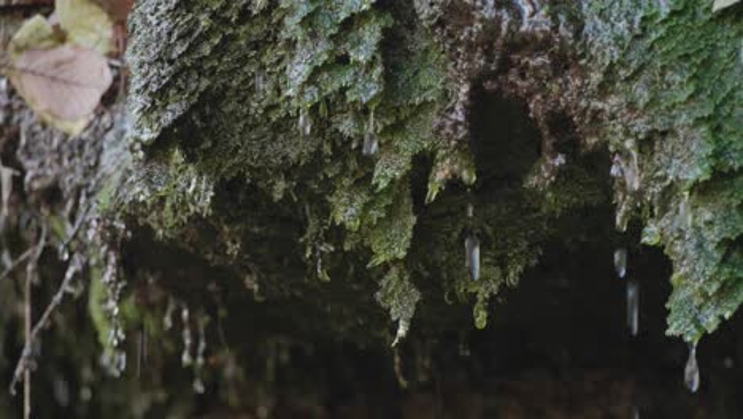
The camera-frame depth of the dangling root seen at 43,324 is 52cm.
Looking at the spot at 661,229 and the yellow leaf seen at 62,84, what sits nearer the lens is the spot at 661,229.
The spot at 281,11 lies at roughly 42cm from the camera.
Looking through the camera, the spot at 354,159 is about 42cm away.
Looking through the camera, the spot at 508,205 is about 43cm away.
